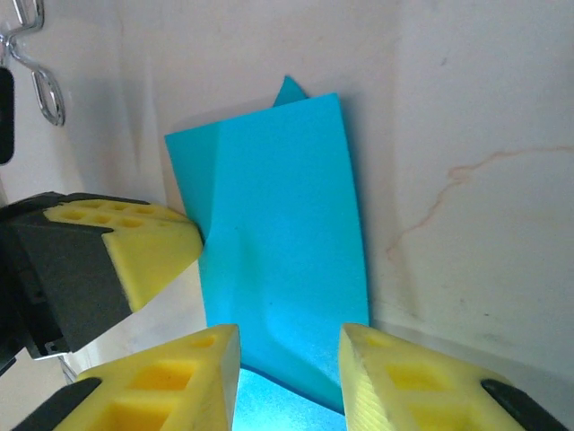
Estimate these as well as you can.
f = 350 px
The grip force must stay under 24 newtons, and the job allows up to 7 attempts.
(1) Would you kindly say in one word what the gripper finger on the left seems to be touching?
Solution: Paper
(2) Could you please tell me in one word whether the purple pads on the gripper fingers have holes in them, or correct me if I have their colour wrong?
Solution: Yellow
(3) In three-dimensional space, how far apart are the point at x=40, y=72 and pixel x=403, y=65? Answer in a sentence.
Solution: That's roughly 282 millimetres.
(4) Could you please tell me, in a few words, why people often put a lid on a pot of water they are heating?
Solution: To boil it faster
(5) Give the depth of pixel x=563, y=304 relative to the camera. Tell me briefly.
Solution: About 70 millimetres from the camera.
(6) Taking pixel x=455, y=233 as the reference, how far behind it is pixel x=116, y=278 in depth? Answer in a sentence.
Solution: My estimate is 56 millimetres.
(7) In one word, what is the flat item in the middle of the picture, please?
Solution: Paper
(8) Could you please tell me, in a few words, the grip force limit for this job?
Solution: Under 24 newtons
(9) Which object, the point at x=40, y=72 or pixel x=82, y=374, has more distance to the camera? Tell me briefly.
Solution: Farther: the point at x=40, y=72
